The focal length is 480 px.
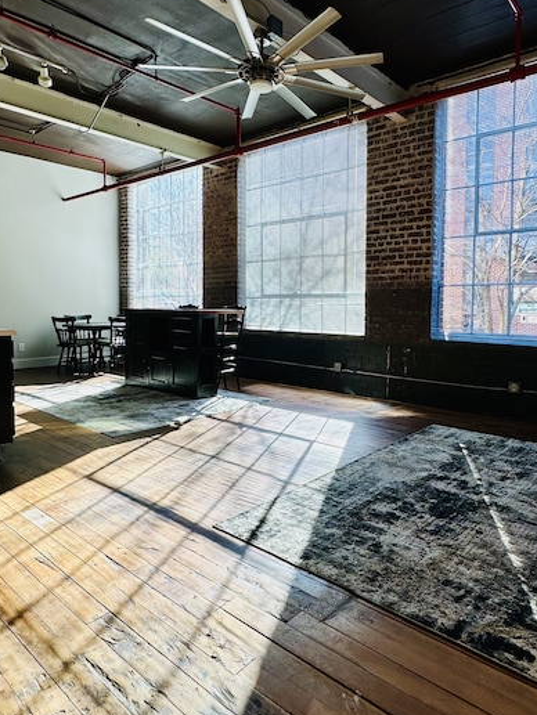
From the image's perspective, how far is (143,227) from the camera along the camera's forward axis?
357 inches

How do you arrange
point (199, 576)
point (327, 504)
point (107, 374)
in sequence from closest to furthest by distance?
point (199, 576) < point (327, 504) < point (107, 374)

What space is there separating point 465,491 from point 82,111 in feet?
20.2

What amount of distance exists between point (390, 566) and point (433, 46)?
451 cm

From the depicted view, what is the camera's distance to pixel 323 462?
3.49m

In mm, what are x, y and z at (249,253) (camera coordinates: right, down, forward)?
(-248, -1576, 7180)

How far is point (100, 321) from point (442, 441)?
7048mm

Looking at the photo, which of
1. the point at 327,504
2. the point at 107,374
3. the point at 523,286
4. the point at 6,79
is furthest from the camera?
the point at 107,374

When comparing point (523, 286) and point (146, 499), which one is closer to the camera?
point (146, 499)

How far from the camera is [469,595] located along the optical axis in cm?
193

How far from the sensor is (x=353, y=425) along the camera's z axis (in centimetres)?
449

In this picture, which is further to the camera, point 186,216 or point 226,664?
point 186,216

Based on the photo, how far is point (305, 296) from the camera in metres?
6.49

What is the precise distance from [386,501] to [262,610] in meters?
1.15

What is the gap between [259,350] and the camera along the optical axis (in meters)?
7.06

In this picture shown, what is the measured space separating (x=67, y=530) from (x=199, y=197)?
20.8ft

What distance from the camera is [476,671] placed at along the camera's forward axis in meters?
1.56

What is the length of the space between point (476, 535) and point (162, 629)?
59.3 inches

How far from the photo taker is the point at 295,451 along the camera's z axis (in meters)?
3.76

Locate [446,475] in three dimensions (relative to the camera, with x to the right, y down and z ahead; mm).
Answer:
(1185, 763, 3169)

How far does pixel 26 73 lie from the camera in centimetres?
550

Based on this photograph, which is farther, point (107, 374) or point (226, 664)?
point (107, 374)

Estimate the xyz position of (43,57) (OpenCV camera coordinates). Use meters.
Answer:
(-2.25, -3.06, 4.89)
